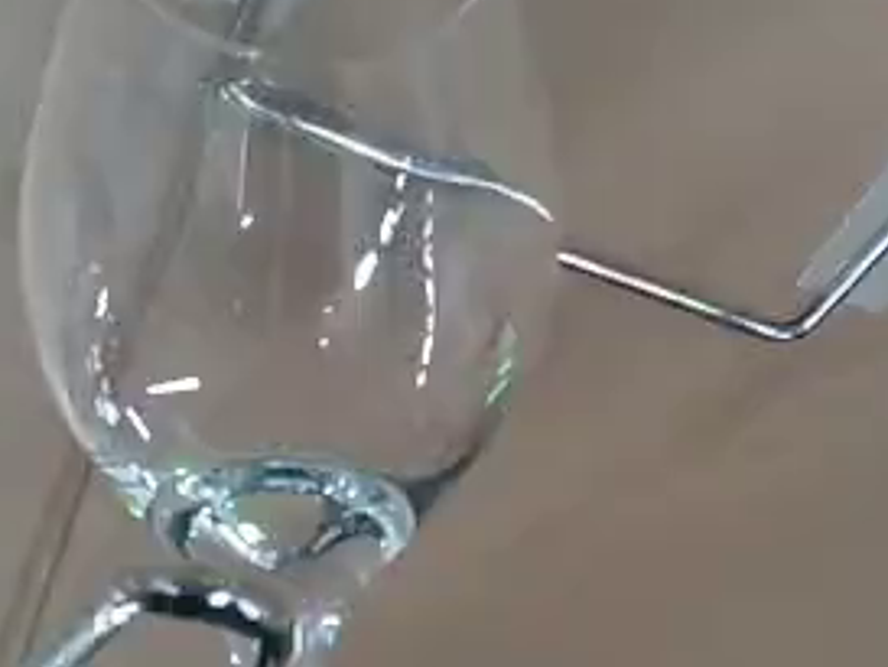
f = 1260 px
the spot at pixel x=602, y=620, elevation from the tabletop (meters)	0.000
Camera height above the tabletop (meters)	0.313
